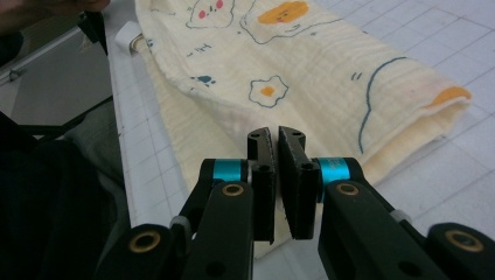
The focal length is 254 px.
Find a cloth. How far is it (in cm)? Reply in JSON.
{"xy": [303, 64], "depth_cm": 16.9}
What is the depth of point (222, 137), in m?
0.165
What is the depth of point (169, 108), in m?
0.199
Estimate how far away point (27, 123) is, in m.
1.616
